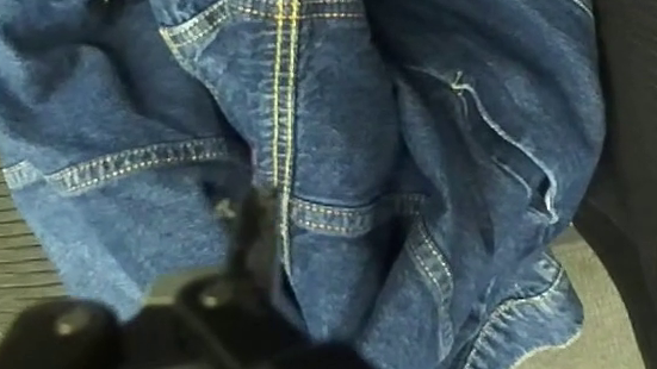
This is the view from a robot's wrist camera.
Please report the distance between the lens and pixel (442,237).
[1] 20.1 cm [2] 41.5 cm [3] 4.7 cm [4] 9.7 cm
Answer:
2
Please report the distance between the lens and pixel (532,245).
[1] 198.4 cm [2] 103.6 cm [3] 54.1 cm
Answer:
3
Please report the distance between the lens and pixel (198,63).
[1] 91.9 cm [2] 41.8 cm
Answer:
2
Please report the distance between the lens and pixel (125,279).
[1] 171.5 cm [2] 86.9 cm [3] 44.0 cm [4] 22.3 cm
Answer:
3
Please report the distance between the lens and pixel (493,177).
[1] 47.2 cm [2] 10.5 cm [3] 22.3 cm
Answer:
1
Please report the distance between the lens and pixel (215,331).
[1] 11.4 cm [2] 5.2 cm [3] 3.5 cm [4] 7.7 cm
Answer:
1
